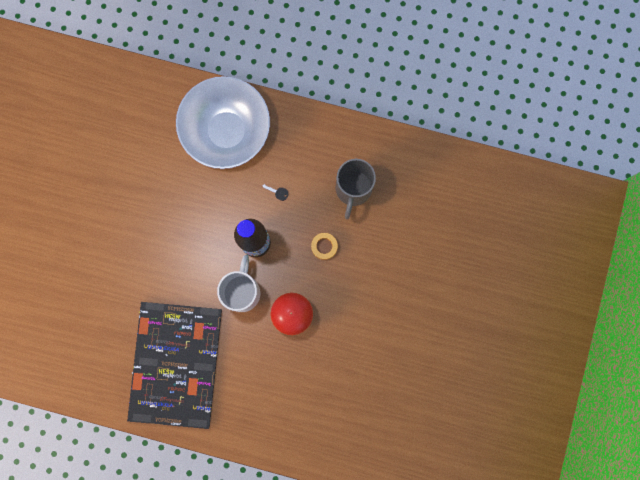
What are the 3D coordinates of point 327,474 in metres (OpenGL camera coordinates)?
(0.015, -0.456, -1.662)

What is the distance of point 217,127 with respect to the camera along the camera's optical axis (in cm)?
173.3

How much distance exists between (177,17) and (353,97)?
0.60 metres

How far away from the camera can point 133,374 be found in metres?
1.67

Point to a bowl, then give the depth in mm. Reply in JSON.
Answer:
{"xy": [222, 122], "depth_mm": 1734}

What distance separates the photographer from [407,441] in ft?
5.47

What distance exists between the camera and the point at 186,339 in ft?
5.50

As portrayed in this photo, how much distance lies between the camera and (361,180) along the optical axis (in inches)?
67.74

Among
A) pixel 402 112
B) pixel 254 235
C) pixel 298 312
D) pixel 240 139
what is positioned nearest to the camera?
pixel 254 235

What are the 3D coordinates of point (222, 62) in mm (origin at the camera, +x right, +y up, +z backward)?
(-300, 546, -2628)

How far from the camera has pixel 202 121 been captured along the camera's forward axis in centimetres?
173.0

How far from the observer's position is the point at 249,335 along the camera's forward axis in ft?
5.55

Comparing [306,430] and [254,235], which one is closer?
[254,235]

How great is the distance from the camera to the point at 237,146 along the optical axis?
5.667ft

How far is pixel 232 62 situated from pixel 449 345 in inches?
51.71

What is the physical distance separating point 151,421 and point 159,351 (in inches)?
5.33

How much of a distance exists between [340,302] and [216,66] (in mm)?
1192

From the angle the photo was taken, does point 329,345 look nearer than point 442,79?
Yes
